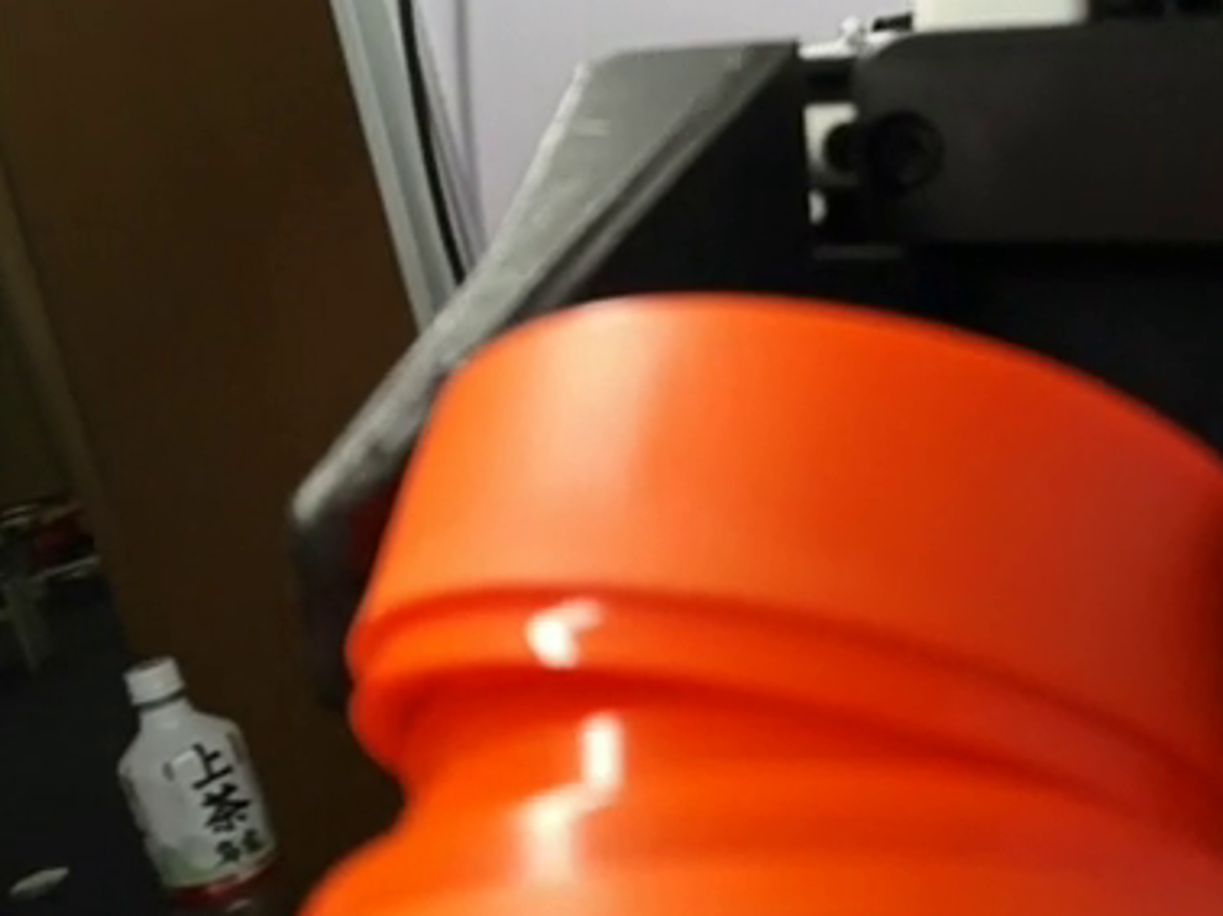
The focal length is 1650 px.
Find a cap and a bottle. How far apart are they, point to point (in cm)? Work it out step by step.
Cap: pixel (156, 681), depth ≈ 89.9 cm
Bottle: pixel (192, 788), depth ≈ 89.7 cm
Difference in the image plane ≈ 6.4 cm
Depth difference = 89.9 - 89.7 = 0.2 cm
Straight-line distance = √(difference in the image plane² + depth difference²) = √(6.4² + 0.2²) = 6.4 cm
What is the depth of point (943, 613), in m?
0.067
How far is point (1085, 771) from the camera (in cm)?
6.9
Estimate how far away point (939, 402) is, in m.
0.071
